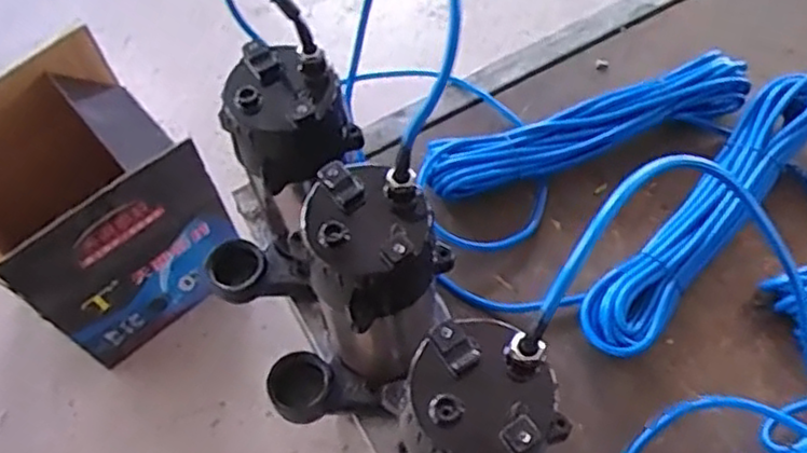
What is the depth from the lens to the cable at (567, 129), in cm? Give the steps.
Edges: (417, 180), (746, 73)
Actual size across the line of sight ≈ 35.1 cm
Apparent size = sqrt((746 - 417)^2 + (180 - 73)^2) = 346 px
Focal length ≈ 740 px
Depth = focal length * actual size / apparent size = 740 * 35.1 / 346 = 75.1 cm
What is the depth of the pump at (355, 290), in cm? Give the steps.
Edges: (374, 164), (353, 412)
Actual size across the line of sight ≈ 18.5 cm
Apparent size = sqrt((374 - 353)^2 + (412 - 164)^2) = 249 px
Depth = focal length * actual size / apparent size = 740 * 18.5 / 249 = 55.0 cm
